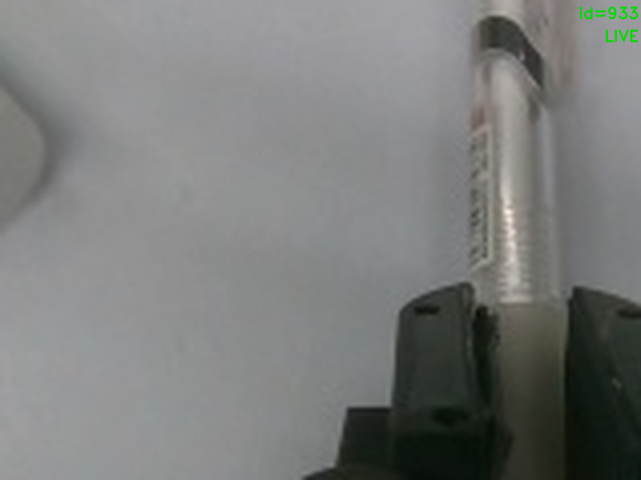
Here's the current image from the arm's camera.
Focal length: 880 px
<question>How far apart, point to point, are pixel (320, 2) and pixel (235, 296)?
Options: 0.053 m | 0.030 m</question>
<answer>0.053 m</answer>
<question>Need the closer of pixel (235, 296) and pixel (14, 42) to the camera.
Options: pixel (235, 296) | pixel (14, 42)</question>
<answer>pixel (235, 296)</answer>
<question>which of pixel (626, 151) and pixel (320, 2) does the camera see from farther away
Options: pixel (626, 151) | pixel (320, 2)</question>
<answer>pixel (320, 2)</answer>
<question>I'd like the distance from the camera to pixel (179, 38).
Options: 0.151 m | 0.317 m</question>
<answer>0.151 m</answer>
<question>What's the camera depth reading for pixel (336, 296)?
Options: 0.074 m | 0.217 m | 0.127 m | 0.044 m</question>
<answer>0.127 m</answer>
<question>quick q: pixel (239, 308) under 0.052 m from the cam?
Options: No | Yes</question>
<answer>No</answer>
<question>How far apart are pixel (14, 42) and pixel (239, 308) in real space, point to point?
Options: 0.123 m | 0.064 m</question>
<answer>0.064 m</answer>
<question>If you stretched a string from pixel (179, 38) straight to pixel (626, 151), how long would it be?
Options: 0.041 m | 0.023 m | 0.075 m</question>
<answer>0.075 m</answer>
